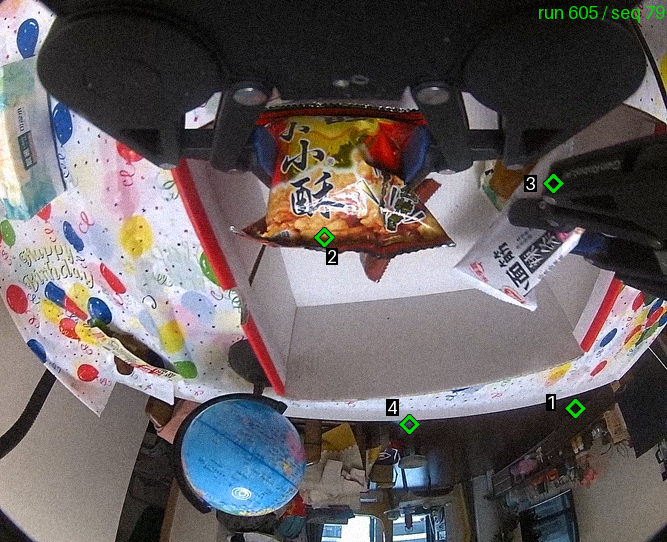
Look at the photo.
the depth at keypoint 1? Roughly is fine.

Around 2059 mm

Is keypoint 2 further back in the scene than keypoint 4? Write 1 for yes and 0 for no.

0

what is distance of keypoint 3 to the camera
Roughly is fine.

Around 112 mm

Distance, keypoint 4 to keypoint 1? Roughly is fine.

Around 1717 mm

